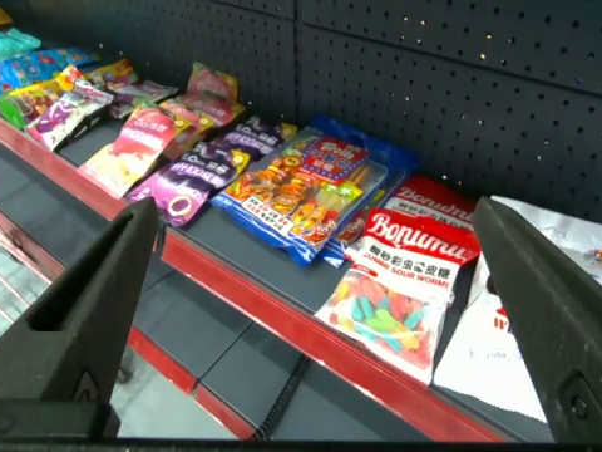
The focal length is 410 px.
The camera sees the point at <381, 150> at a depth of 23.4in.
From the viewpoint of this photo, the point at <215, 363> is 33.1in away.
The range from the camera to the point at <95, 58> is 35.6in.
